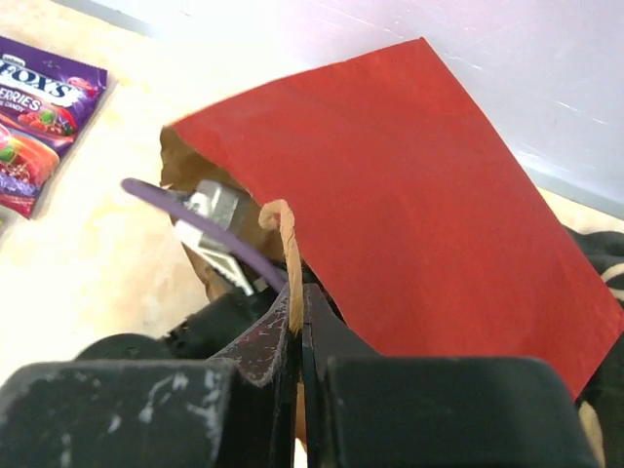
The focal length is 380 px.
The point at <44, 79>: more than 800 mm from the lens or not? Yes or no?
no
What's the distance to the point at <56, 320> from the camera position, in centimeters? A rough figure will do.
35 cm
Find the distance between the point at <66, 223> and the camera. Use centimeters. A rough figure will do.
37 cm
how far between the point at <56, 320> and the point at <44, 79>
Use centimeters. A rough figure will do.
25 cm
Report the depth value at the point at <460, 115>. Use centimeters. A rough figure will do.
34 cm
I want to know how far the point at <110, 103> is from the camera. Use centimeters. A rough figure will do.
42 cm
